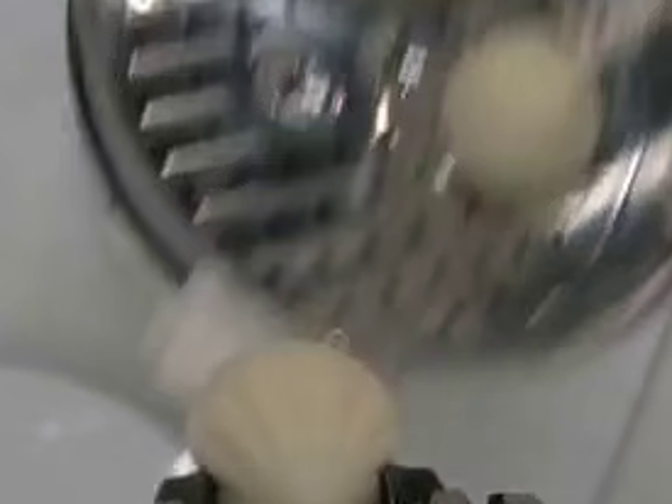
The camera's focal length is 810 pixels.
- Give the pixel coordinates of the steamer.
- 204,111
